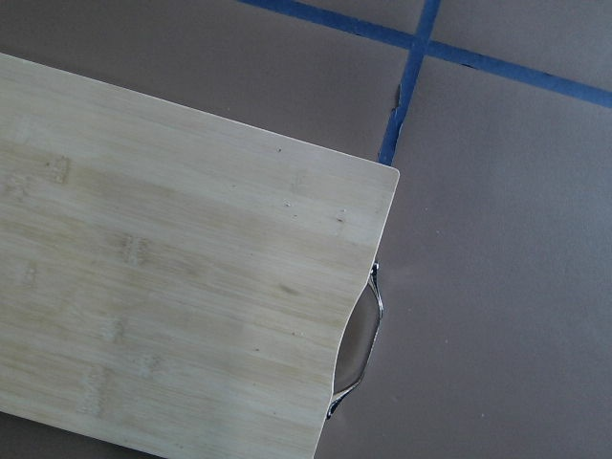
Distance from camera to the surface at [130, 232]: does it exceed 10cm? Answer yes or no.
Yes.

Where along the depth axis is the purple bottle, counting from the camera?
I can't answer that: there isn't a purple bottle in the photo.

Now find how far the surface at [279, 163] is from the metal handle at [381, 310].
12.7cm.

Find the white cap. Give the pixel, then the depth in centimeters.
There isn't a white cap in this view.

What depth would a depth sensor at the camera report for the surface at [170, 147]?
30.0cm.

